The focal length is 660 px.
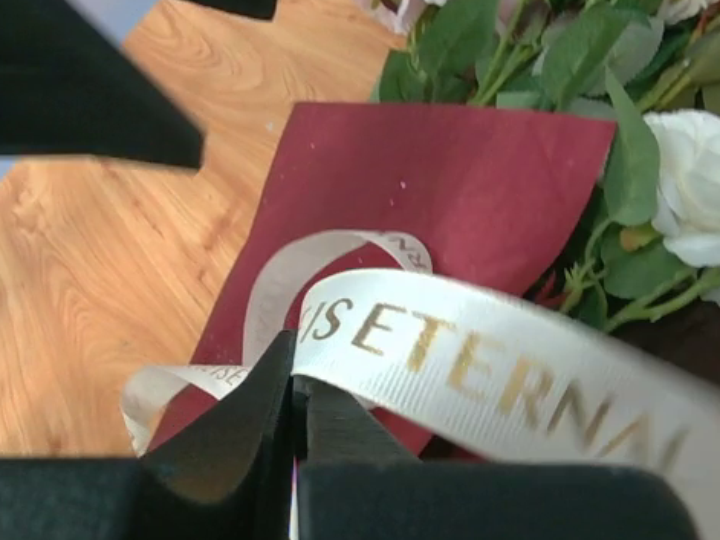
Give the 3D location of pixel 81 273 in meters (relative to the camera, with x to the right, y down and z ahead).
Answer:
(-0.207, 0.002, 0.477)

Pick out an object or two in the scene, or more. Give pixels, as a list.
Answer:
- ribbon [480,360]

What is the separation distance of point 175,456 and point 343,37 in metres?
0.408

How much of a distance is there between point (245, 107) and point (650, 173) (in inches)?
12.59

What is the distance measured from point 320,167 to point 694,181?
166mm

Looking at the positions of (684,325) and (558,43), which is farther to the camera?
(558,43)

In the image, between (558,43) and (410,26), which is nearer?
(558,43)

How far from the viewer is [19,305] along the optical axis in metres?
0.501

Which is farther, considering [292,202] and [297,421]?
[292,202]

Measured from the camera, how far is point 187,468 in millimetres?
73

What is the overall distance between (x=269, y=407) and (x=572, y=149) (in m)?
0.170

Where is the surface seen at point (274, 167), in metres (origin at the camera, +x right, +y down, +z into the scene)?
(-0.046, -0.054, 0.347)

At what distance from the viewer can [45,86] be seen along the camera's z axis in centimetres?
13.4

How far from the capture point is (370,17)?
1.419 feet

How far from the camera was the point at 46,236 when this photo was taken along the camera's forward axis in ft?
1.732

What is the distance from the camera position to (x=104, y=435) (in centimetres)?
38.3

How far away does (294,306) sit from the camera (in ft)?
0.920

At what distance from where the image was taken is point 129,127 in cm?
14.3
